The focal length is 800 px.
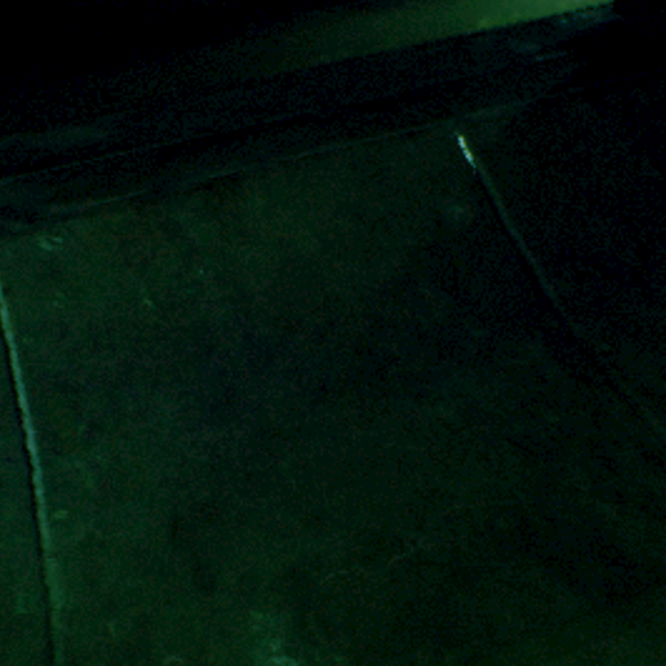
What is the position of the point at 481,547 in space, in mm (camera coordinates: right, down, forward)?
(279, 406, 1455)

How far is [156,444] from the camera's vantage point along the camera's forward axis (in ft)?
5.66

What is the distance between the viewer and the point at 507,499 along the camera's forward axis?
5.06 feet

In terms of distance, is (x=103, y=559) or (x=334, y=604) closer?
(x=334, y=604)

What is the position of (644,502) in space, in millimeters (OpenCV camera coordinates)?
(602, 332, 1502)

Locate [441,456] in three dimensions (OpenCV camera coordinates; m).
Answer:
(0.23, 0.27, 1.65)

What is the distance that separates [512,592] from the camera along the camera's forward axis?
4.49 feet

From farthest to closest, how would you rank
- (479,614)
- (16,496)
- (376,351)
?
(376,351), (16,496), (479,614)

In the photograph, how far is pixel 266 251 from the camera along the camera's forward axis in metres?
2.03

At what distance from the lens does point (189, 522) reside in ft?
5.14

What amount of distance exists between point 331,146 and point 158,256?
588 millimetres

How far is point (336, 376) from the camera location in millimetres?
1835

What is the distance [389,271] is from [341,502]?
67 centimetres

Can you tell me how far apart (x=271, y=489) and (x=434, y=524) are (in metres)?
0.34

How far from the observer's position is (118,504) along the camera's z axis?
1.61m

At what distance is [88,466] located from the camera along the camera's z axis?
169 centimetres

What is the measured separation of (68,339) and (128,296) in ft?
0.57

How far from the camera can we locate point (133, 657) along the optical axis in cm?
134

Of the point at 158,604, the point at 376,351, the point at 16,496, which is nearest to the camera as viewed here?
the point at 158,604

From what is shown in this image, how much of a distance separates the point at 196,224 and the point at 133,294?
25 cm

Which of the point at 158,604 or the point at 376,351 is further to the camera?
the point at 376,351

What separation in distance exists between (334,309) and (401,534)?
64 centimetres
